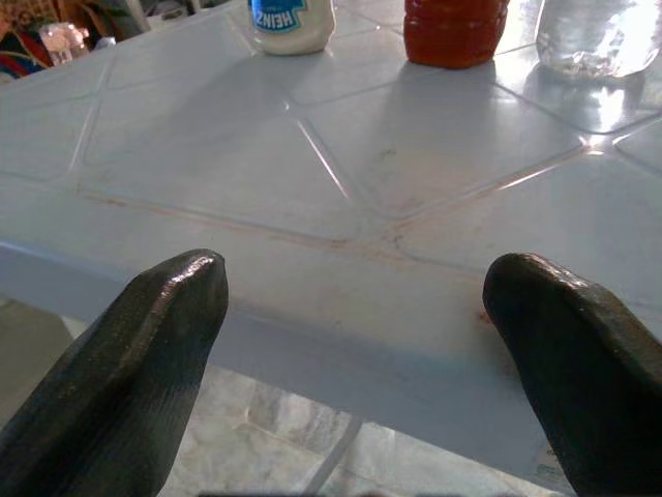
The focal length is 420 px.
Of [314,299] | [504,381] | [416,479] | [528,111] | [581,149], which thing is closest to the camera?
[504,381]

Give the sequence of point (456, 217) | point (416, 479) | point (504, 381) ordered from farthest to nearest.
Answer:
point (416, 479) → point (456, 217) → point (504, 381)

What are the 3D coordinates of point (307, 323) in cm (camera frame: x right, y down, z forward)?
(-0.7, 2.0, 11.1)

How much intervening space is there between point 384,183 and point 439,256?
1.70 inches

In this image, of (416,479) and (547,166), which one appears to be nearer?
(547,166)

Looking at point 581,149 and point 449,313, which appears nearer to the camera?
point 449,313

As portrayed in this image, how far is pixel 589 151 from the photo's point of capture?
0.16 metres

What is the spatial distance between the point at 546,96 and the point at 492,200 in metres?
0.10

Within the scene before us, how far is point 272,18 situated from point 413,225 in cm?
21.0

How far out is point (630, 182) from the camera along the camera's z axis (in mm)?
145

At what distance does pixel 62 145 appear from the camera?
8.33 inches

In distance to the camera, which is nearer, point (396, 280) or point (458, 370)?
point (458, 370)

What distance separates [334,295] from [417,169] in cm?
7.0

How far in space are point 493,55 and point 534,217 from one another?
6.40 inches

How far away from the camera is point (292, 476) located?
0.79 metres

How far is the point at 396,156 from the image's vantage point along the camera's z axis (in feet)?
0.56

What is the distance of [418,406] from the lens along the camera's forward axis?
0.349 feet

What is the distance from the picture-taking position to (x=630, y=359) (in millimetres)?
61

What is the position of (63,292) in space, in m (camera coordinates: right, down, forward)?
(-0.094, 0.016, 0.147)

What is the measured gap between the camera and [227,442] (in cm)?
84.0

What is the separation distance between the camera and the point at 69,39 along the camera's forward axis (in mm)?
954

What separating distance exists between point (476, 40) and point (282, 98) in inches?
4.52

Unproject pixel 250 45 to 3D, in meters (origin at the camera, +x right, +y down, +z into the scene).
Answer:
(-0.063, -0.155, 0.324)
